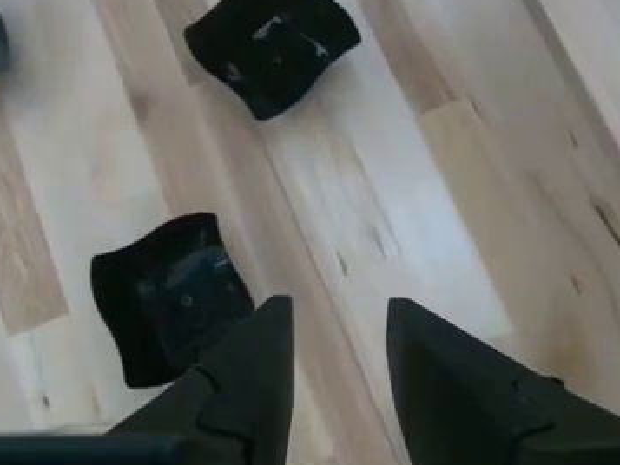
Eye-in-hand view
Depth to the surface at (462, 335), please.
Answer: 8.8 cm
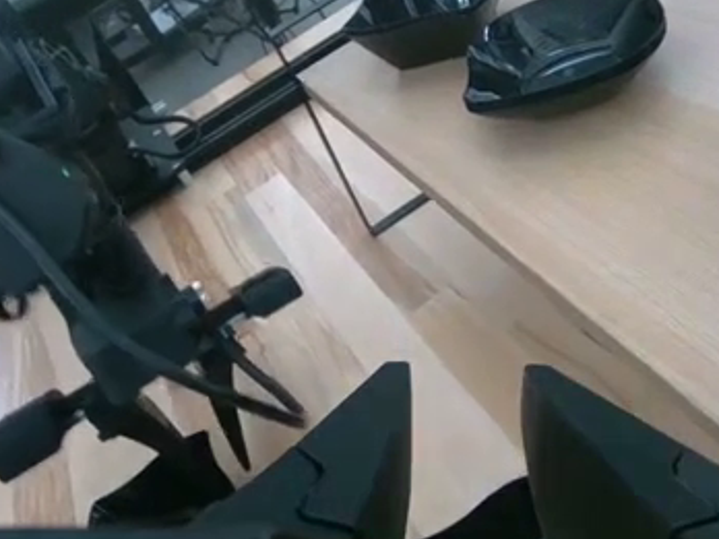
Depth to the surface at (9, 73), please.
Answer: 31.8 cm
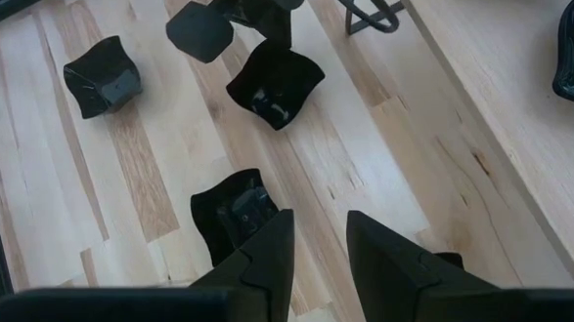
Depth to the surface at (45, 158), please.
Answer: 42.6 cm
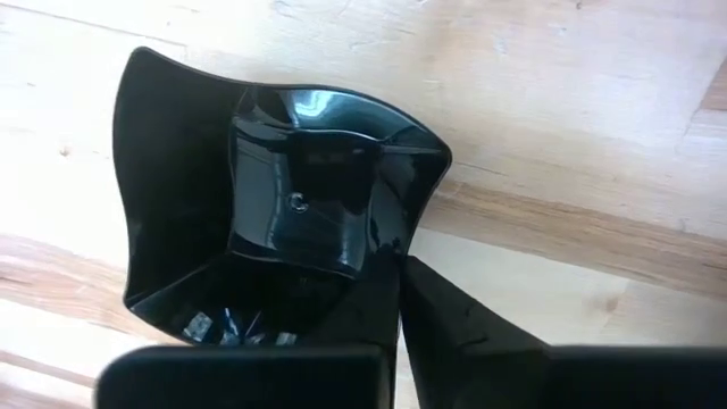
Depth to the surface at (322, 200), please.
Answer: 11.4 cm
